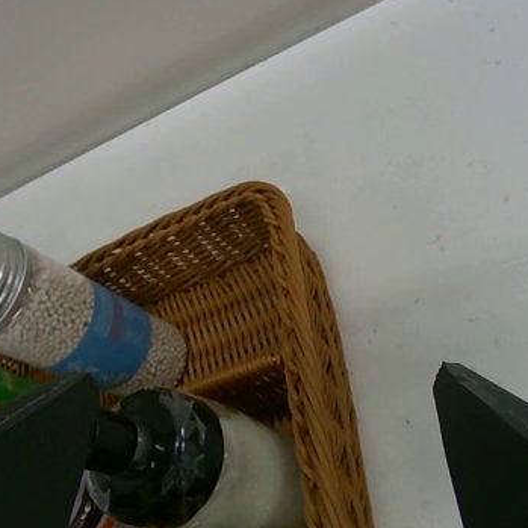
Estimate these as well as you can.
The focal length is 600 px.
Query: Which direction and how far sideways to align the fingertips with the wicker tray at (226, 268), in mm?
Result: left 34
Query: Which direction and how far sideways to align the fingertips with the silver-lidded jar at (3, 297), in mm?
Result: left 131
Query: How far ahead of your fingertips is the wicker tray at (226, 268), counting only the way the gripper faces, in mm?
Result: 207
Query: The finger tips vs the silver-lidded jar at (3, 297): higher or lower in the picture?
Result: lower
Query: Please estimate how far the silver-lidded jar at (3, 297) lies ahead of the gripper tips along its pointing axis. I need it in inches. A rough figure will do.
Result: 4
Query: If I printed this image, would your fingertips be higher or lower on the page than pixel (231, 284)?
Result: lower
